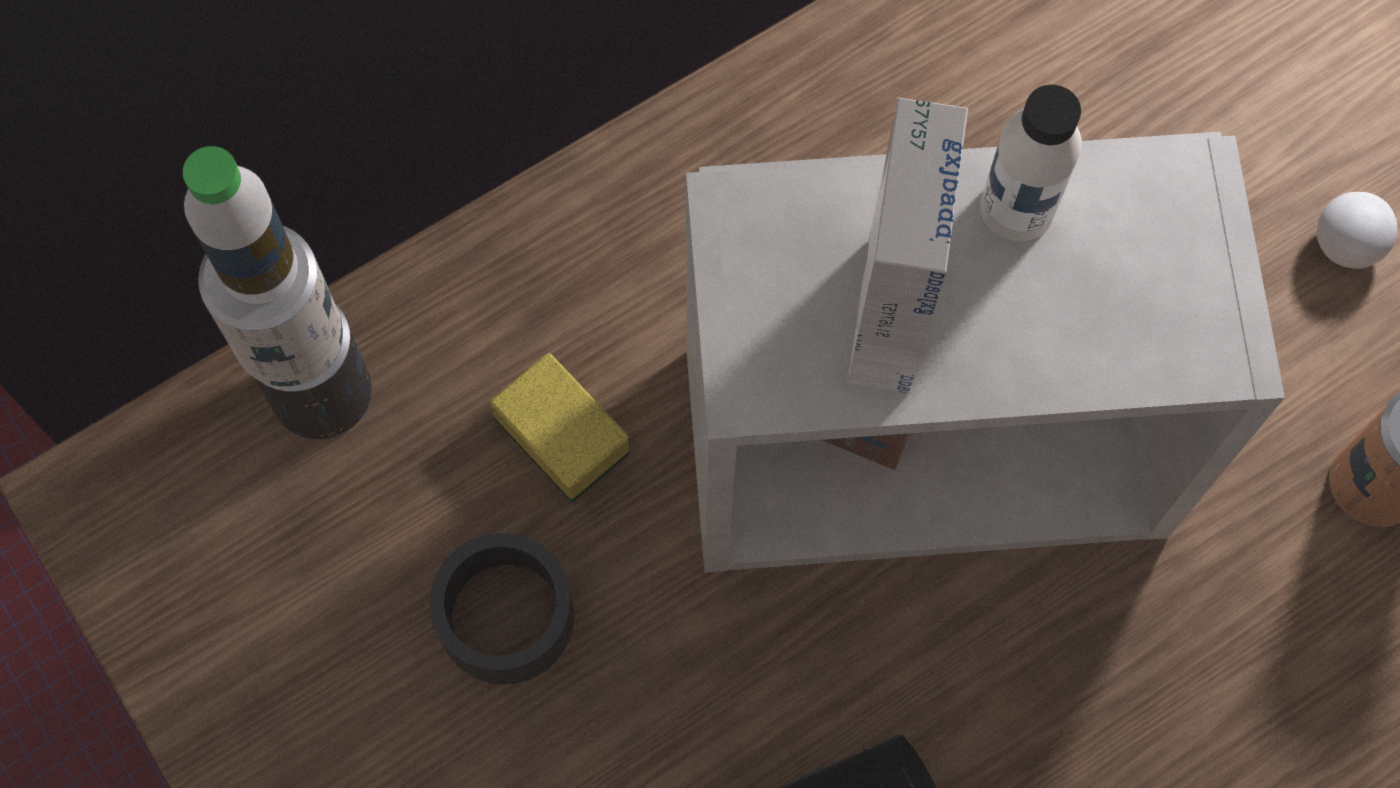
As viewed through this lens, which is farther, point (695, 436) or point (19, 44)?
point (19, 44)

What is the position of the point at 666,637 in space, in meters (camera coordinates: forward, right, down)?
(1.393, -0.023, 0.170)

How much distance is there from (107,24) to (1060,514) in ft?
2.724

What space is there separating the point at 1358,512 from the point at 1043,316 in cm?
38.5

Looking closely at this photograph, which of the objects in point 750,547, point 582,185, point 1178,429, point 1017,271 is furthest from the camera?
point 582,185

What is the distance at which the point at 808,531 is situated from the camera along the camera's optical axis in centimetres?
140.2

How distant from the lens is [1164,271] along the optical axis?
1.169 m

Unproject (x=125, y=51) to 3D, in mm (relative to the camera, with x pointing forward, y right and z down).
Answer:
(1611, -465, -277)

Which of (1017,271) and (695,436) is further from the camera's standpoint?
(695,436)

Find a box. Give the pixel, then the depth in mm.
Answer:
[908, 243], 982 mm

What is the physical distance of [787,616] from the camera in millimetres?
1398

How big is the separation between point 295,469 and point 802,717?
1.326 feet

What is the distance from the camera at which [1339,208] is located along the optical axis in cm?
145.5

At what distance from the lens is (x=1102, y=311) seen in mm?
1160

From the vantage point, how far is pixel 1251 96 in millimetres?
1541

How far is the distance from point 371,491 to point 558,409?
0.488 ft

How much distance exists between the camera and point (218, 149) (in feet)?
3.682

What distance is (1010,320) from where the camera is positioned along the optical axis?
1158 mm
